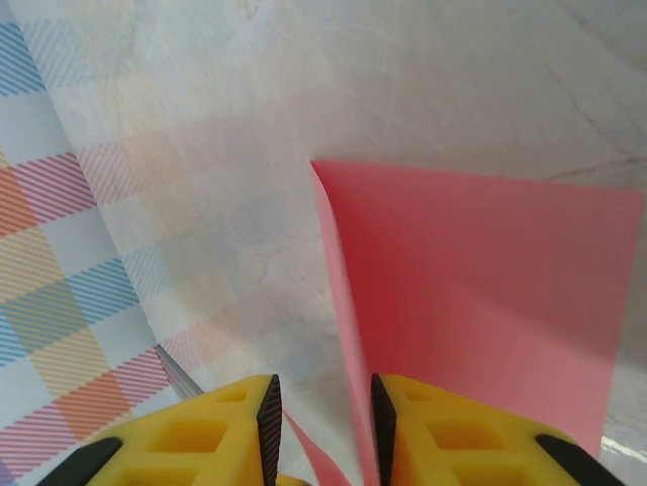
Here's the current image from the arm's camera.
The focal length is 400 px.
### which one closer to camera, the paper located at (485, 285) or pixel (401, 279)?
The paper located at (485, 285).

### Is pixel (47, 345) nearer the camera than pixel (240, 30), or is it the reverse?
Pixel (240, 30).

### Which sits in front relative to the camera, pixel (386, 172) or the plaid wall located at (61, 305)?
Pixel (386, 172).

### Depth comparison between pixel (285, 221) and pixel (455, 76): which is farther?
Pixel (285, 221).

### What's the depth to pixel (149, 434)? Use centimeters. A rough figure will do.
6cm.

